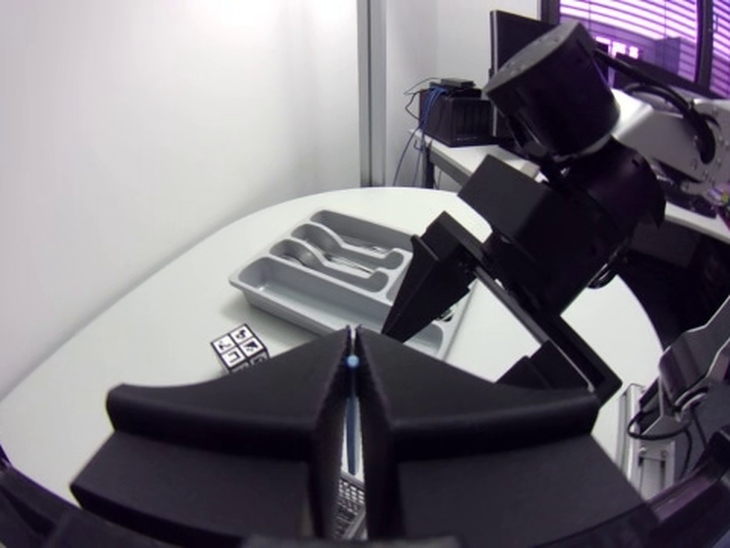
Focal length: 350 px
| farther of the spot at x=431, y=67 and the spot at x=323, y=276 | spot at x=431, y=67 |
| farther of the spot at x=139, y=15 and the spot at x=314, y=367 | spot at x=139, y=15 |
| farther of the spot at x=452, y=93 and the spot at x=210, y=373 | spot at x=452, y=93 |
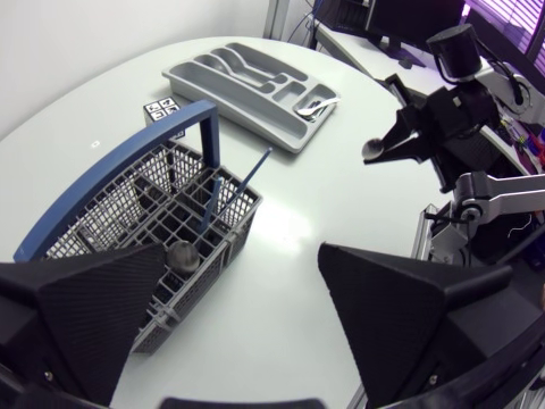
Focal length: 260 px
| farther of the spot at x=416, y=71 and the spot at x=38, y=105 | spot at x=416, y=71 |
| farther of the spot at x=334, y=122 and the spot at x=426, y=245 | spot at x=334, y=122 |
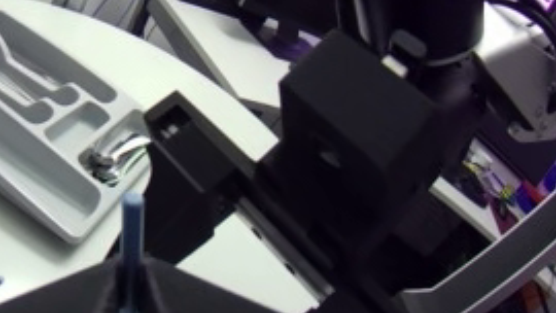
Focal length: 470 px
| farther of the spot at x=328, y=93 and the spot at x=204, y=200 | spot at x=204, y=200 |
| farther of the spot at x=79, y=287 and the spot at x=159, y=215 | spot at x=159, y=215 |
